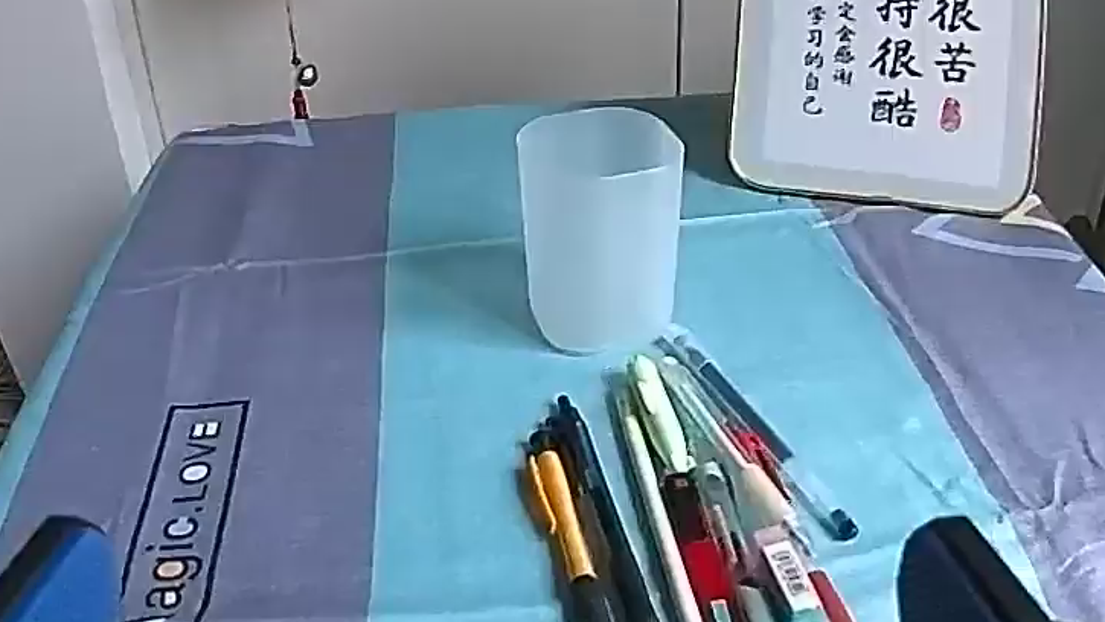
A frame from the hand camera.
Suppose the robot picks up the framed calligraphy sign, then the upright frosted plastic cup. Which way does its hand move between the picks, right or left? Left
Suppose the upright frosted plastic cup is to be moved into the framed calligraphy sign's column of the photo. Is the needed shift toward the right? Yes
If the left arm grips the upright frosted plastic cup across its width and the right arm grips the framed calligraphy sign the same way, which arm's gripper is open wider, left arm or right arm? Right arm
